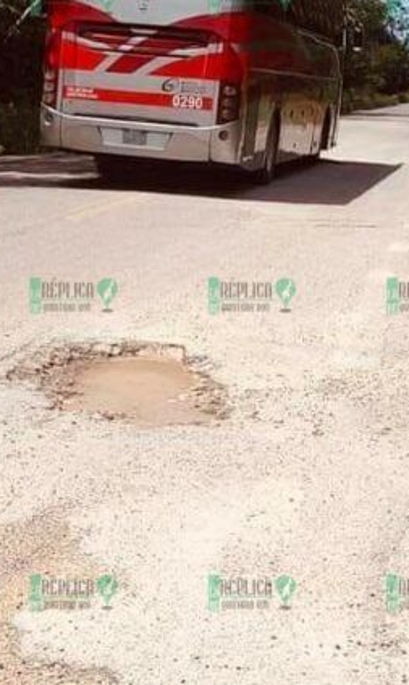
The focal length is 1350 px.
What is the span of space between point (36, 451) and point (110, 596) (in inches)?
58.1

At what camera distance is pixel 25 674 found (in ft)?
12.0

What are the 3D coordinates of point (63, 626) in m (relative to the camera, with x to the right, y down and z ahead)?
(-0.41, 0.83, 3.96)

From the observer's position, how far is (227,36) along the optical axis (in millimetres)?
15820

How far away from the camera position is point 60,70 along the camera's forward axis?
53.9 feet

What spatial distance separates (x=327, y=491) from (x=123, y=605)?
1.38 m

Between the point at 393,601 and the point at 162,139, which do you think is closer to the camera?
the point at 393,601

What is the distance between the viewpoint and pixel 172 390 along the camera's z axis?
6682mm

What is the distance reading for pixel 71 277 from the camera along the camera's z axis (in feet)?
30.9

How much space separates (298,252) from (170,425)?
5.64m

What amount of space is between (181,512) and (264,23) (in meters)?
12.8

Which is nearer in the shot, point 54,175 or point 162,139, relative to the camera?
point 162,139

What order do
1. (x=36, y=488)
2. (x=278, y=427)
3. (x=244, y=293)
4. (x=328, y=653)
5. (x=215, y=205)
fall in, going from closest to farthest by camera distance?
(x=328, y=653), (x=36, y=488), (x=278, y=427), (x=244, y=293), (x=215, y=205)

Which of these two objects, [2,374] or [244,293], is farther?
[244,293]

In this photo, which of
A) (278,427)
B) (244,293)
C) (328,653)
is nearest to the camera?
(328,653)

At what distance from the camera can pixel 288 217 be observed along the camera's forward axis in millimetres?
14441

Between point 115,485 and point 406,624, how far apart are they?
4.79 feet

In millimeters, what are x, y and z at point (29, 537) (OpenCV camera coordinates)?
(-595, 662, 4592)

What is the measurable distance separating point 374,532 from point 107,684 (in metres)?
1.54

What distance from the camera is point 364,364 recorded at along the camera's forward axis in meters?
7.41

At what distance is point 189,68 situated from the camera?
52.4 ft

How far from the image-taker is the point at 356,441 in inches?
235

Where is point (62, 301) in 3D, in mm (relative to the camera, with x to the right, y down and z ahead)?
(-910, -265, 8582)
